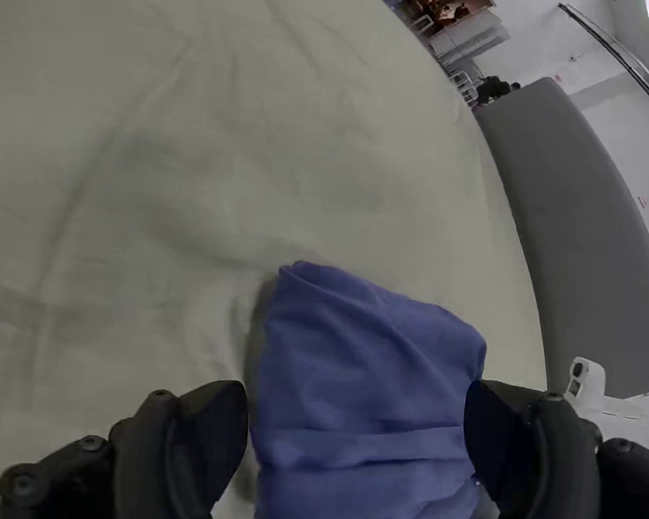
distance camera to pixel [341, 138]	23.0 centimetres
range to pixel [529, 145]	95.8 centimetres
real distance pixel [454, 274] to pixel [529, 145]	110.7 centimetres
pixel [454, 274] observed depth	31.7 centimetres
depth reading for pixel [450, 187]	40.9 centimetres
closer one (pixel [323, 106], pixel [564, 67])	pixel [323, 106]
